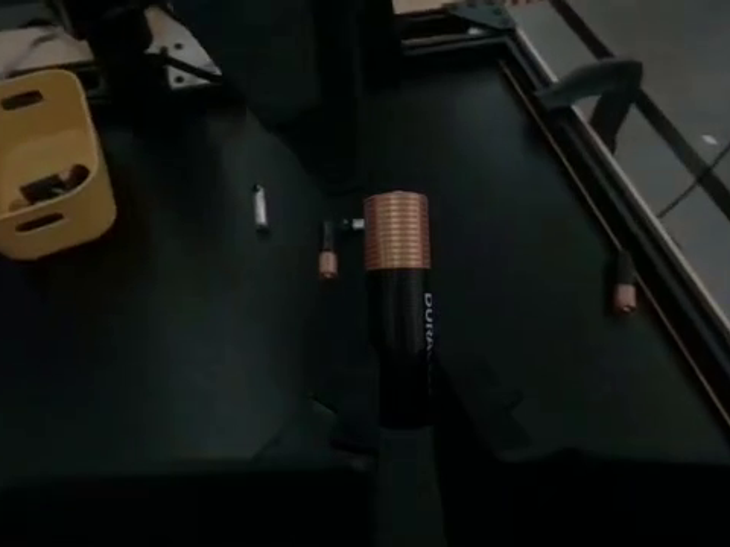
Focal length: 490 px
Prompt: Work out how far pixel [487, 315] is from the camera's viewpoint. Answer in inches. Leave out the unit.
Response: 13.5

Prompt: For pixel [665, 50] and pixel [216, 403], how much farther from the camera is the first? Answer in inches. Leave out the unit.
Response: 64.4

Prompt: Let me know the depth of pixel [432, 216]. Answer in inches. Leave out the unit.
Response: 15.5

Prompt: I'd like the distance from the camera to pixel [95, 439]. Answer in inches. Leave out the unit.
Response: 11.5

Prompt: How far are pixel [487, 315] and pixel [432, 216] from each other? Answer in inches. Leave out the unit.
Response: 3.7

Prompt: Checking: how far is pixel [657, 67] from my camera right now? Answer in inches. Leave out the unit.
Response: 74.2

